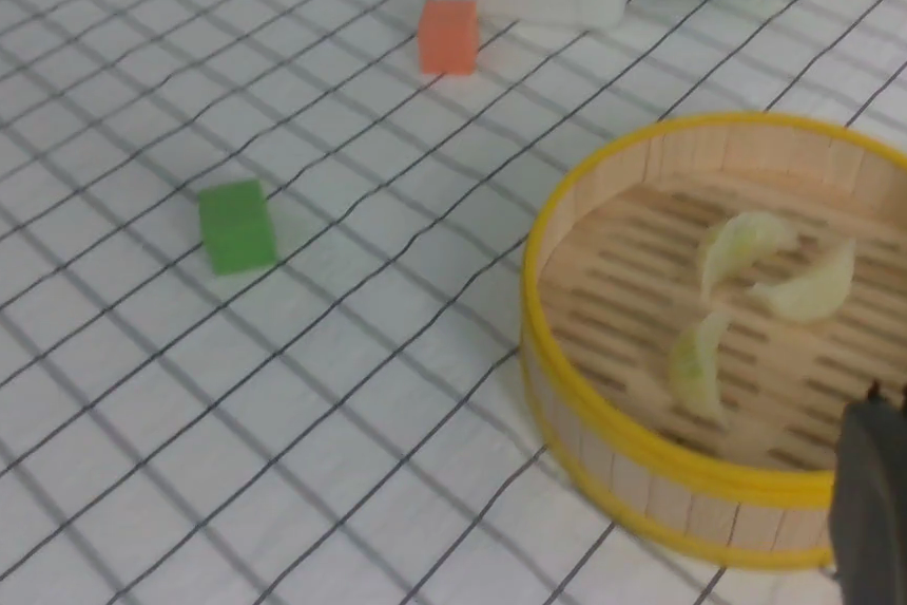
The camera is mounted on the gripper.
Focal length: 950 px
Before I pick it up, is the green cube at pixel column 235, row 218 wider than 2 in?
1. No
2. Yes
=> 1.
If I'm looking through this camera, how far away is the green cube at pixel column 235, row 218?
1. 37.3 in
2. 6.1 in
3. 20.4 in
4. 11.1 in
=> 3.
